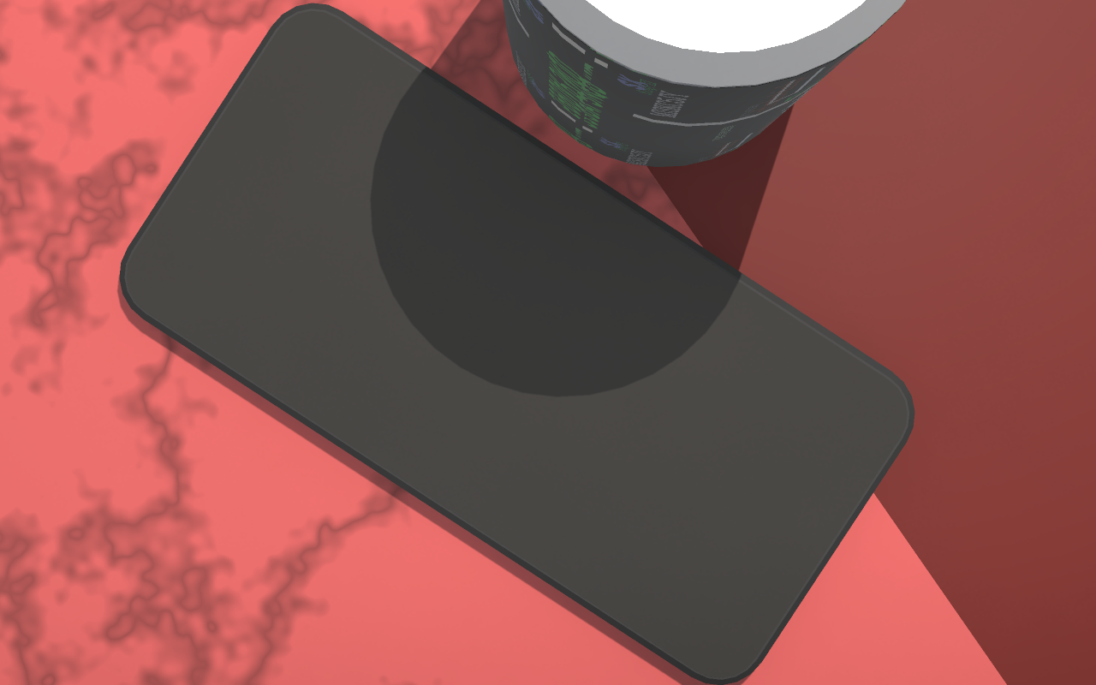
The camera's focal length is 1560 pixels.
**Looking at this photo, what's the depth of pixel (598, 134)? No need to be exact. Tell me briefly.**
Around 0.30 meters.

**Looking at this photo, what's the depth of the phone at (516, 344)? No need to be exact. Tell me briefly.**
Around 0.33 meters.

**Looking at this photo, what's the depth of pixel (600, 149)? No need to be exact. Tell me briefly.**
Around 0.32 meters.

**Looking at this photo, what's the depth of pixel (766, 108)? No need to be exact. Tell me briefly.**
Around 0.25 meters.

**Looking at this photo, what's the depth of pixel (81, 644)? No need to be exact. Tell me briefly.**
Around 0.34 meters.

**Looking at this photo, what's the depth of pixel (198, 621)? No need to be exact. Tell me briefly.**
Around 0.34 meters.

